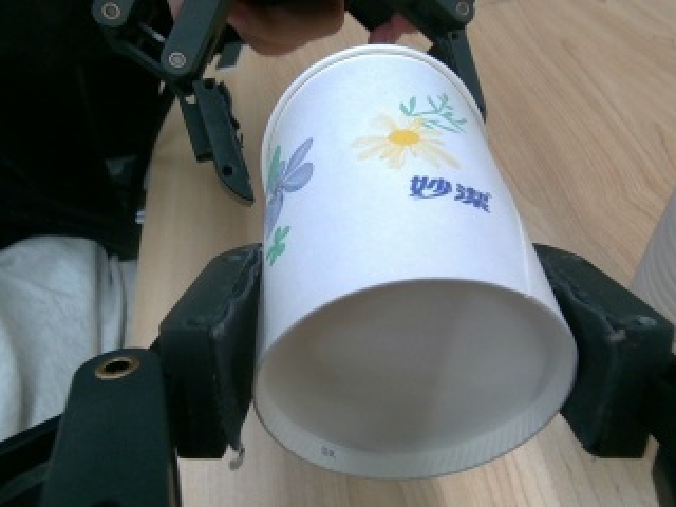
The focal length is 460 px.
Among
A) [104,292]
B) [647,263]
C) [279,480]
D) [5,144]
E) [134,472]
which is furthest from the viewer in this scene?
[5,144]

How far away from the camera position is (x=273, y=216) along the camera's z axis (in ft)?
0.291

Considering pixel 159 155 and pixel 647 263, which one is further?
pixel 159 155

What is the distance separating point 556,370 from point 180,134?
0.390 meters

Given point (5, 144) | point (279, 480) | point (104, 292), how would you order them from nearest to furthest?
1. point (279, 480)
2. point (104, 292)
3. point (5, 144)

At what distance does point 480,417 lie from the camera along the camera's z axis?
0.264 feet

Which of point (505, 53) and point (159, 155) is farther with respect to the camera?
point (159, 155)

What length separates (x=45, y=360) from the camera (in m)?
0.249

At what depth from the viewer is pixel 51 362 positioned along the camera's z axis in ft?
0.818

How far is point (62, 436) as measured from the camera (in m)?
0.056

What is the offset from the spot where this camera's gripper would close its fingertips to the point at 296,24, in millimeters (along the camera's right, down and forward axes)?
(-32, -110, 96)

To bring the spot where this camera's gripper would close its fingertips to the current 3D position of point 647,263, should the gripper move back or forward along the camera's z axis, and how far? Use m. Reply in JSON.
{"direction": "forward", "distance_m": 0.046}

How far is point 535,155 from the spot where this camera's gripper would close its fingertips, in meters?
0.222

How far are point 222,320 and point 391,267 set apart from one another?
0.088 ft

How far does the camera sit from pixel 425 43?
1.311 ft

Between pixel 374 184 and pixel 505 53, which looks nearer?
pixel 374 184

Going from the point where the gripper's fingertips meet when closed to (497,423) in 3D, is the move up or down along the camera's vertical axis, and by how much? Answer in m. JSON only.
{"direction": "down", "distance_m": 0.024}

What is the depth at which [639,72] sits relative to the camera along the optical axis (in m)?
0.312

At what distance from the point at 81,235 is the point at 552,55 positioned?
0.387 meters

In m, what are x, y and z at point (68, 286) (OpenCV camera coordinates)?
(-0.169, 0.021, 0.294)

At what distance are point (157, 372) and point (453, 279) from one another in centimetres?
4.4

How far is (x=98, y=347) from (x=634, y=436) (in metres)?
0.273

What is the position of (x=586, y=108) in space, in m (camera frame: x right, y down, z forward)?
(0.169, -0.099, 0.304)

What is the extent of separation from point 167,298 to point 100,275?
7.2cm

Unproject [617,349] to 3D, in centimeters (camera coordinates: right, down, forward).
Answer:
(4.2, 1.4, 6.6)

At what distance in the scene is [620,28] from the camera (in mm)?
347

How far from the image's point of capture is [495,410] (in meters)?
0.080
